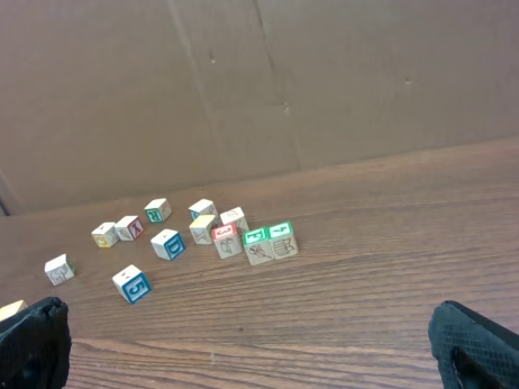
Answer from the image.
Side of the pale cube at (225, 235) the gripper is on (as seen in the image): right
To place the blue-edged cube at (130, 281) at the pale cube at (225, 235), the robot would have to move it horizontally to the right in the image.
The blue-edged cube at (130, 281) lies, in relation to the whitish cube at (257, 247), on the left side of it in the image.
